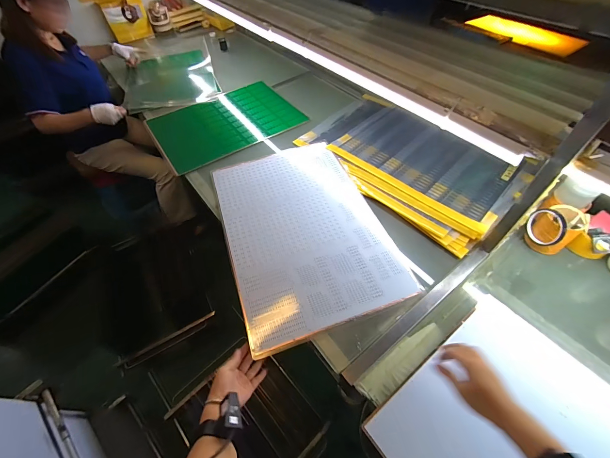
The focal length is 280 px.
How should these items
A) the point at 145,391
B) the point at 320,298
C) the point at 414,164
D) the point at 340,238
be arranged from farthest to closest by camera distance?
the point at 145,391 > the point at 414,164 > the point at 340,238 > the point at 320,298

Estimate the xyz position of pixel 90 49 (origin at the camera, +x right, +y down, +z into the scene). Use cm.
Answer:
(-104.4, -87.4, 138.2)

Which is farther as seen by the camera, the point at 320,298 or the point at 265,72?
the point at 265,72

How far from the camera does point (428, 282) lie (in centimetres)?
101.1

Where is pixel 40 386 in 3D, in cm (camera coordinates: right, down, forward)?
(-65.5, 38.9, 70.3)

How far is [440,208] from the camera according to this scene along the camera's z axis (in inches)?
31.28

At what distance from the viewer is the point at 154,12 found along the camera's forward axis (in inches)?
64.34

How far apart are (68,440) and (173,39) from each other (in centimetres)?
201.4

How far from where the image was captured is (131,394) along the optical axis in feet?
3.41

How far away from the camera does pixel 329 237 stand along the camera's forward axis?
0.79m

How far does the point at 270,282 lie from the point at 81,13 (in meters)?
1.91

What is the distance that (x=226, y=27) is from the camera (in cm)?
173.8

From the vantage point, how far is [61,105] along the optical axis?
1.20 meters

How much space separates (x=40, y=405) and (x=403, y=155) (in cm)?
120.1

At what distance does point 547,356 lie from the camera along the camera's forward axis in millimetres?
669

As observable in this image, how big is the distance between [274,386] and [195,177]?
76.9cm

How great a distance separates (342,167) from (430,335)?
1.854ft

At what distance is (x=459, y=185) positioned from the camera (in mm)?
851

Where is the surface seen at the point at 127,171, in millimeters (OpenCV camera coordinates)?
(-918, -297, 1467)

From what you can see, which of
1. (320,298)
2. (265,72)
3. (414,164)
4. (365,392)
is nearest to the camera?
(365,392)

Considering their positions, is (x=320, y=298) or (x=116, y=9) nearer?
(x=320, y=298)

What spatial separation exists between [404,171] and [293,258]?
1.531 feet

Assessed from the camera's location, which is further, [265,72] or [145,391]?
[265,72]
